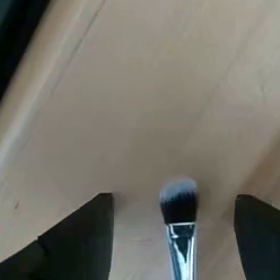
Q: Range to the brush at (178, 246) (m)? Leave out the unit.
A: 0.111
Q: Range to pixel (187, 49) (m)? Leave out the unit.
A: 0.100
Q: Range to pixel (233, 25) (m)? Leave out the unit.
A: 0.098
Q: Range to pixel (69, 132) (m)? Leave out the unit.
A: 0.107
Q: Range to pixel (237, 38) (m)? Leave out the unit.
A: 0.099
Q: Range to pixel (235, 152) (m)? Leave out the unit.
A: 0.105
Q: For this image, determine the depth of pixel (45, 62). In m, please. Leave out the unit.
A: 0.104
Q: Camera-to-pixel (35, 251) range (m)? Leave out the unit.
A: 0.069
